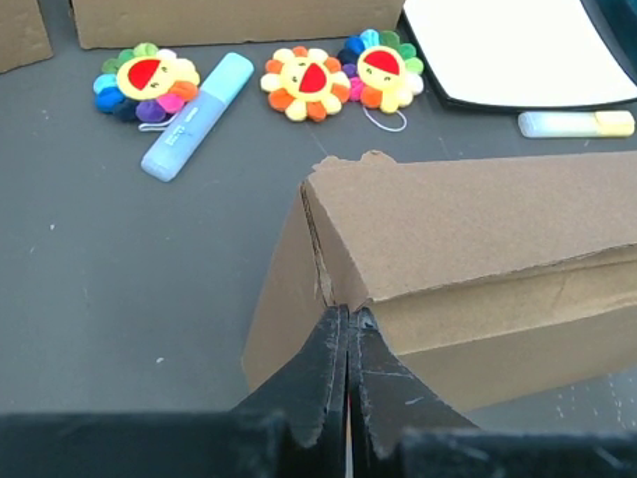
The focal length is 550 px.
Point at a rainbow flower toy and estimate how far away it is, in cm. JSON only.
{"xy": [144, 85], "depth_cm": 37.1}
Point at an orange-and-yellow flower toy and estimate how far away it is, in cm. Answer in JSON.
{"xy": [305, 81], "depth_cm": 40.8}
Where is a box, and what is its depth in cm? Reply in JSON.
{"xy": [376, 236], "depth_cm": 15.7}
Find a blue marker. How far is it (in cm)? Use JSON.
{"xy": [185, 134], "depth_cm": 36.5}
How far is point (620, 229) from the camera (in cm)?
18.2
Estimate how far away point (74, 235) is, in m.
0.329
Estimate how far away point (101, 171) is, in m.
0.353
